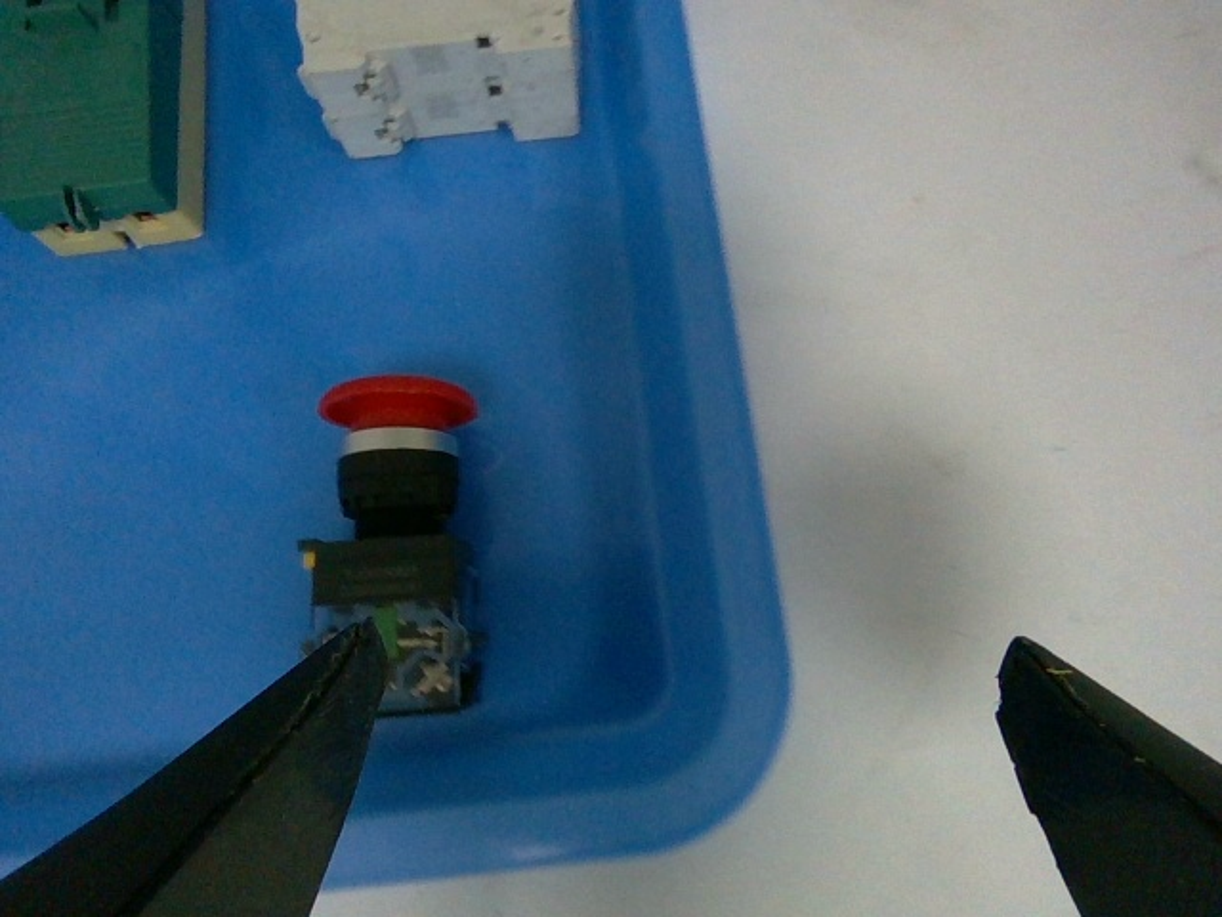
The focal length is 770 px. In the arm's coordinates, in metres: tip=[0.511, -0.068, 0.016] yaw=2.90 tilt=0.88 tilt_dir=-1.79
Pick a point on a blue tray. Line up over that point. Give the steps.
Blue tray: at (631, 384)
Going straight down, the gripper lands at: (650, 684)
Gap right in the image ≈ -0.006 m
Gap up in the image ≈ 0.081 m
Image right, in the arm's axes = (cos(yaw), sin(yaw)) = (cos(2.90), sin(2.90)) = (-0.971, 0.239)
Image up, in the arm's axes = (-sin(yaw), cos(yaw)) = (-0.239, -0.971)
Move = gap right × image right + gap up × image up = -0.006 × (-0.971, 0.239) + 0.081 × (-0.239, -0.971) = (-0.014, -0.080) m
Goal = tip + move = (0.511, -0.068) + (-0.014, -0.080) = (0.497, -0.148) m
Length of the move = √((-0.014)² + (-0.080)²) = 0.081 m
Lined up before moving (within 0.02 m)? 0.081 ≥ 0.02, so no
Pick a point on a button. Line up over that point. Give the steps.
Button: at (396, 528)
Going straight down, the gripper lands at: (650, 684)
Gap right in the image ≈ -0.058 m
Gap up in the image ≈ 0.031 m
Image right, in the arm's axes = (cos(yaw), sin(yaw)) = (cos(2.90), sin(2.90)) = (-0.971, 0.239)
Image up, in the arm's axes = (-sin(yaw), cos(yaw)) = (-0.239, -0.971)
Move = gap right × image right + gap up × image up = -0.058 × (-0.971, 0.239) + 0.031 × (-0.239, -0.971) = (0.049, -0.044) m
Goal = tip + move = (0.511, -0.068) + (0.049, -0.044) = (0.560, -0.112) m
Length of the move = √(0.049² + (-0.044)²) = 0.066 m
Lined up before moving (within 0.02 m)? 0.066 ≥ 0.02, so no
